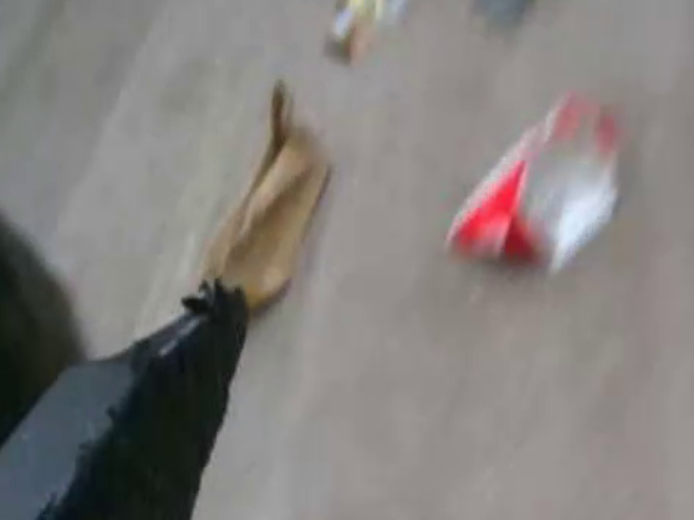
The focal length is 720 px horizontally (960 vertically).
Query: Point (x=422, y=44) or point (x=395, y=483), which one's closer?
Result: point (x=395, y=483)
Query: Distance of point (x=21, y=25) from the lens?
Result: 111.6 centimeters
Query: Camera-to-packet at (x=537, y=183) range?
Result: 57.3 centimeters
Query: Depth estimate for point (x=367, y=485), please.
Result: 53.2 centimeters
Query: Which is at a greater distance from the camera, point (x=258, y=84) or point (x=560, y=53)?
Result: point (x=258, y=84)
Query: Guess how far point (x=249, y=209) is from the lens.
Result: 67.3 centimeters
